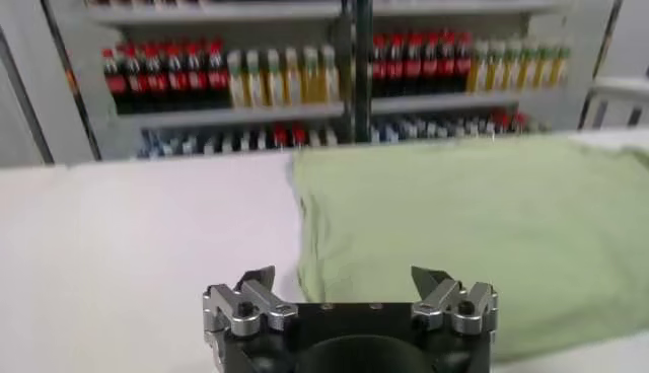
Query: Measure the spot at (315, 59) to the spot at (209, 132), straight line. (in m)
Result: About 0.49m
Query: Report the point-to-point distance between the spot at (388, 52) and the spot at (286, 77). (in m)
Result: About 0.38m
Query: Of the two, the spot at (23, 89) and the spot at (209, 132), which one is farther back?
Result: The spot at (23, 89)
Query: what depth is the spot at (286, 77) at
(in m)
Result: About 1.21m
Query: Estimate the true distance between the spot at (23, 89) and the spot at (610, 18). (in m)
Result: About 2.61m
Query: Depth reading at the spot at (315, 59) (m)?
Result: About 1.20m
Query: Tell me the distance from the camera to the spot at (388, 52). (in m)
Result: About 1.19m
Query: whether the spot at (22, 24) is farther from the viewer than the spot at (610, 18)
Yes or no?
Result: Yes
